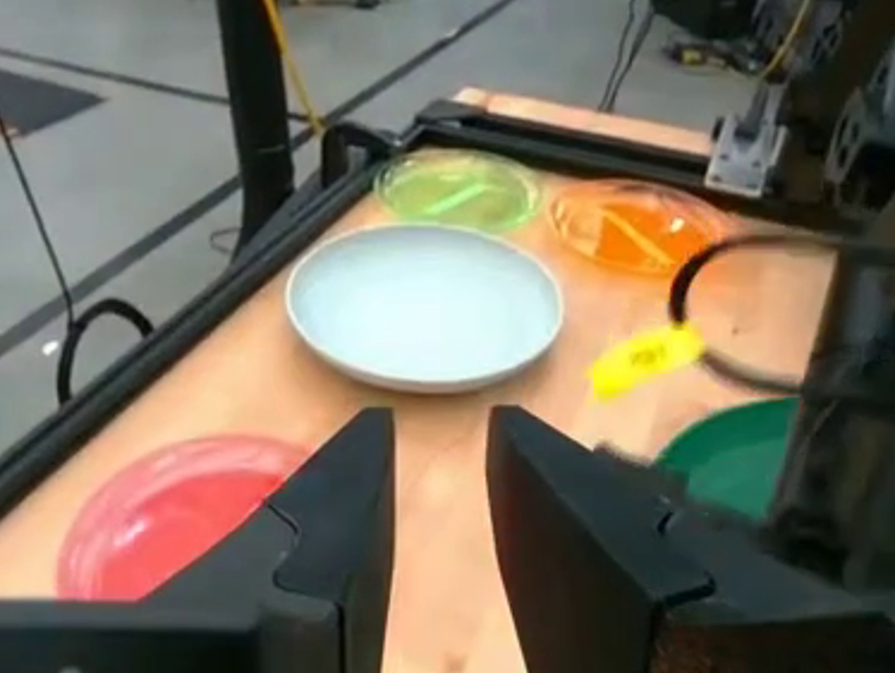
Relative to the end effector, the pink-red plate at [180, 499] falls on the left.
On the wrist cam picture, the pink-red plate at [180, 499] is away from where the fingers aim, vertically, by 18 cm down.
The gap from the gripper tips to the green plate at [728, 451] is around 39 cm.
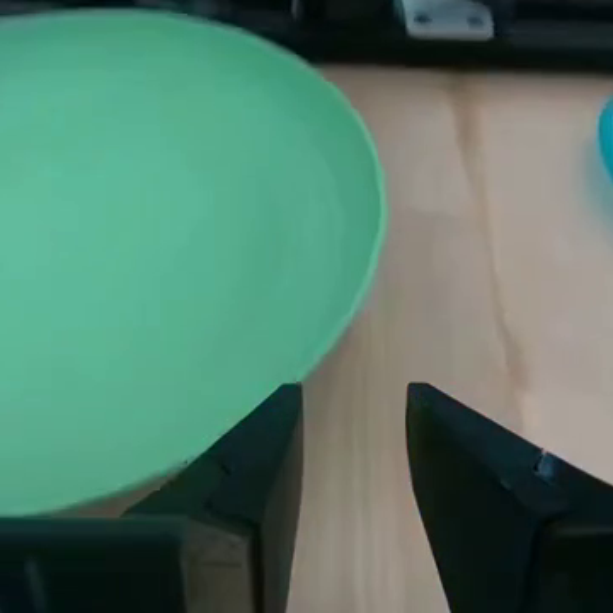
Relative to the end effector, the green plate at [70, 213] falls on the left.
On the wrist cam picture, the green plate is away from where the fingers aim, vertically, by 1 cm up.
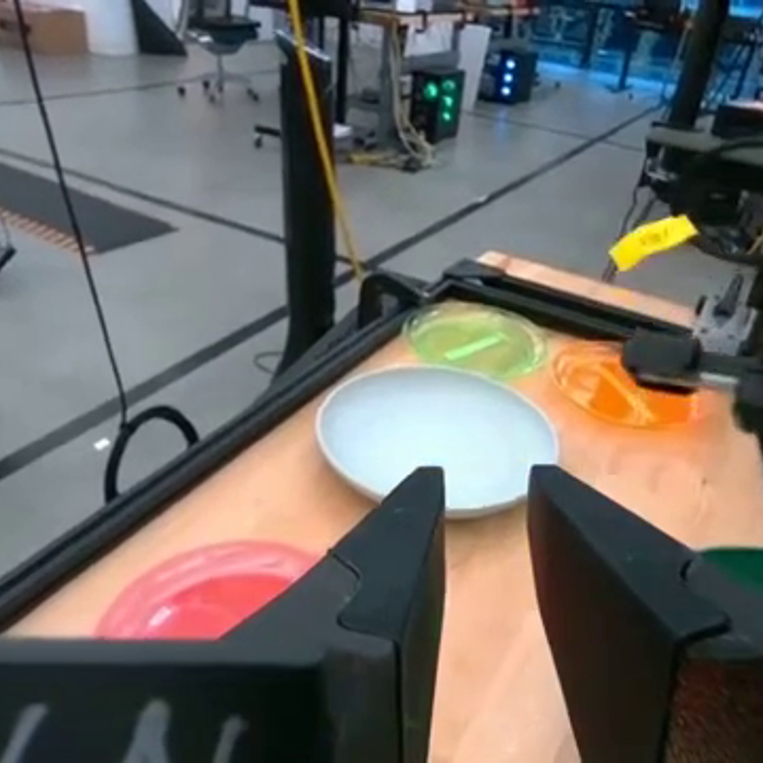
Relative to the end effector, the pink-red plate at [210, 586] falls on the left.
On the wrist cam picture, the pink-red plate at [210, 586] is away from where the fingers aim, vertically, by 21 cm down.
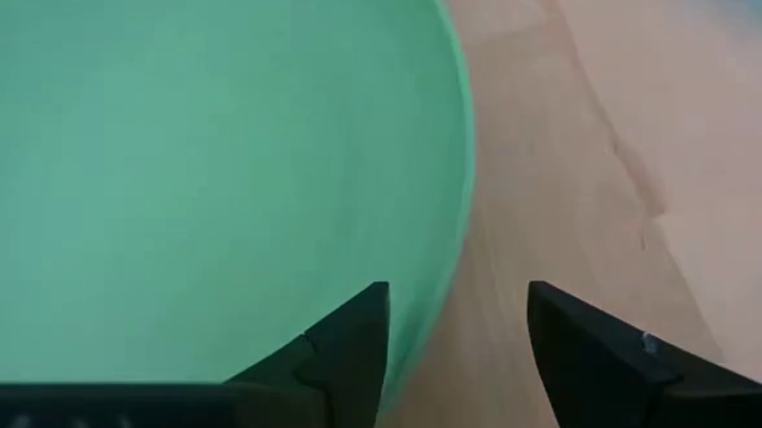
Relative to the end effector, the green plate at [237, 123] falls on the left.
On the wrist cam picture, the green plate is away from where the fingers aim, vertically, by 3 cm up.
